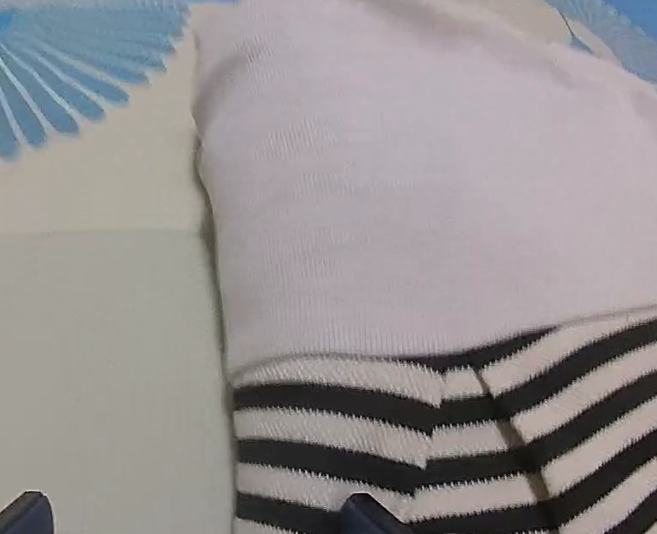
(1) What's the camera's distance to the spot at (288, 107)?
(1) 29 centimeters
(2) 14 centimeters
(3) 20 centimeters
Solution: 3
(2) I want the depth gap: how far behind the spot at (105, 368) is the spot at (176, 119)?
(1) 12 centimeters
(2) 6 centimeters
(3) 4 centimeters
(4) 8 centimeters
Solution: 4
(3) I need the depth offset of the spot at (422, 203) relative to the spot at (291, 471), please.
(1) 3 centimeters
(2) 6 centimeters
(3) 11 centimeters
Solution: 1
